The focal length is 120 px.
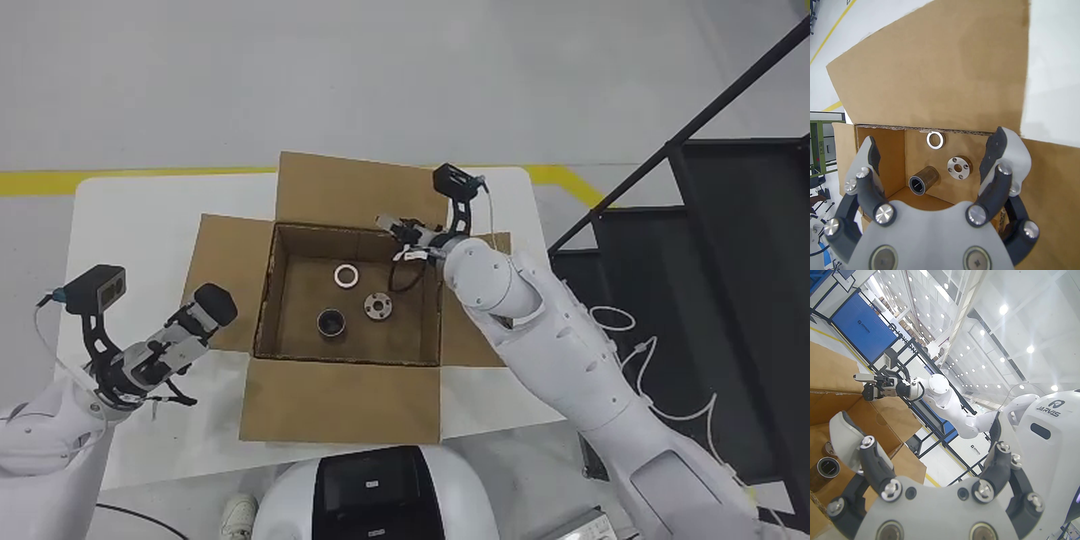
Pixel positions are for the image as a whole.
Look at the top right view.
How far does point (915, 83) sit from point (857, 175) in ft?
0.326

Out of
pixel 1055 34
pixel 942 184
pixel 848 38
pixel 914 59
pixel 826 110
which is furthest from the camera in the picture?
pixel 826 110

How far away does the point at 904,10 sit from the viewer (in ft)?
3.626

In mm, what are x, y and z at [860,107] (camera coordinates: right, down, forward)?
(-138, -45, 182)

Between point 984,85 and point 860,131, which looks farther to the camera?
point 860,131

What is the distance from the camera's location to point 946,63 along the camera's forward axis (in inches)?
4.17

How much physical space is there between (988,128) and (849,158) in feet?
1.060

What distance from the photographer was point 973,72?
0.103 metres

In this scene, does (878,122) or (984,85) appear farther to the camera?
(878,122)

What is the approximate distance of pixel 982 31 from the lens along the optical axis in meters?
0.086

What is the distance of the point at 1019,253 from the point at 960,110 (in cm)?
10.8

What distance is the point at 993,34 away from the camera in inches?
3.37

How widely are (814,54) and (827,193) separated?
124.42 inches

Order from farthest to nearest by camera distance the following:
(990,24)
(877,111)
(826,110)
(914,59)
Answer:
(826,110) → (877,111) → (914,59) → (990,24)

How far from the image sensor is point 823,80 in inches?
80.07

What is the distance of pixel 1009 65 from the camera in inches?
3.62

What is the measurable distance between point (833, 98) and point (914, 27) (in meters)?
2.651

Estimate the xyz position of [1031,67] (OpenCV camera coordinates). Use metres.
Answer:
(0.166, -0.129, 0.230)

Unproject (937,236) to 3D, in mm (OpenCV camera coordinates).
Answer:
(-3, 43, 51)

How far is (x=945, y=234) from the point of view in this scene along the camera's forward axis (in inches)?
2.04

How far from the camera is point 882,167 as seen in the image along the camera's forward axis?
34.6 cm

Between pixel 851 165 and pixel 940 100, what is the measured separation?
0.097 m

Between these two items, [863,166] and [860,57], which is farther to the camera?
[860,57]
